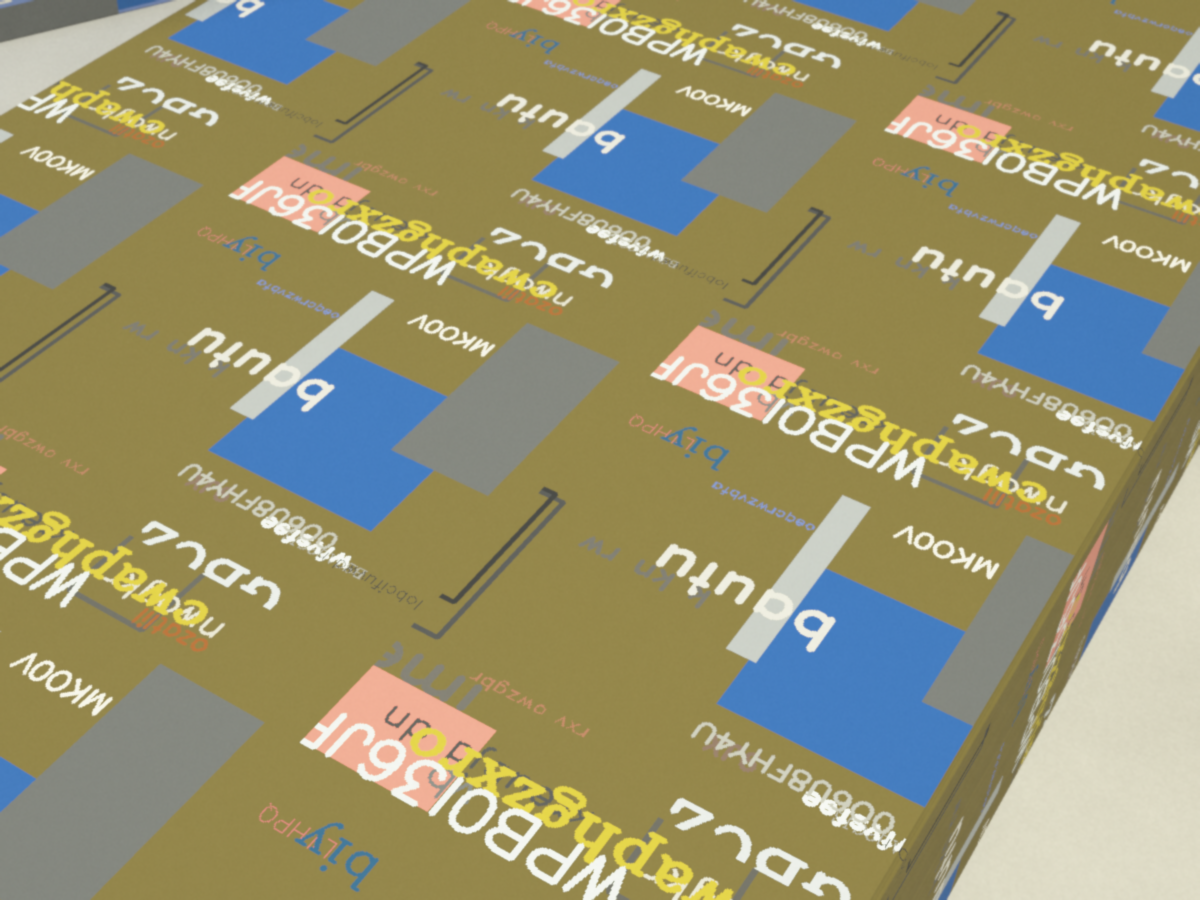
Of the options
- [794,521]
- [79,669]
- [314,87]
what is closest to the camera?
[79,669]

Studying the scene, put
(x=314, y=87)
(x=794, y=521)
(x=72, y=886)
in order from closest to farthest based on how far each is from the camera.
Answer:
1. (x=72, y=886)
2. (x=794, y=521)
3. (x=314, y=87)

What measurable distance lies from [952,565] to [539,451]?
0.182 feet

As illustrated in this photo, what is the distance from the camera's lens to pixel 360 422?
0.766ft

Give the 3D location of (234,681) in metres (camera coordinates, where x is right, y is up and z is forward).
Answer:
(-0.042, -0.027, 0.200)

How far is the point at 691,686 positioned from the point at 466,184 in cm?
10.6

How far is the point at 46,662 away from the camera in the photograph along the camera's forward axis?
20.1 cm

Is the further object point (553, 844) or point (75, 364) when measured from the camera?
point (75, 364)

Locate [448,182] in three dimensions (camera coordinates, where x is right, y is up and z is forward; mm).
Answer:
(-24, 42, 276)

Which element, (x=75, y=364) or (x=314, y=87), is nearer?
(x=75, y=364)

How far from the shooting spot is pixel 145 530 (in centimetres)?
21.7

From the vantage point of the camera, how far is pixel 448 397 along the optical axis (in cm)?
23.8

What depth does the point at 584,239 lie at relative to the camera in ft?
0.87

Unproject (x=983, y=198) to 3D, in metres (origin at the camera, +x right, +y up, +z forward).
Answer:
(0.061, 0.040, 0.277)

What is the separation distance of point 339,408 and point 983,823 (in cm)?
10.6

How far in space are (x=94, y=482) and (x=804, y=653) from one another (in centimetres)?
9.3

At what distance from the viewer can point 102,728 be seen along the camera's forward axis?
19.5cm

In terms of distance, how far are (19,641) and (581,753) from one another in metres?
0.07

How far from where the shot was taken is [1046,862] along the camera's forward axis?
0.25 m

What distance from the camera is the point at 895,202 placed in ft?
0.91

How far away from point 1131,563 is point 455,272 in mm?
120

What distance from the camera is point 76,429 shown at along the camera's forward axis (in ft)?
0.76
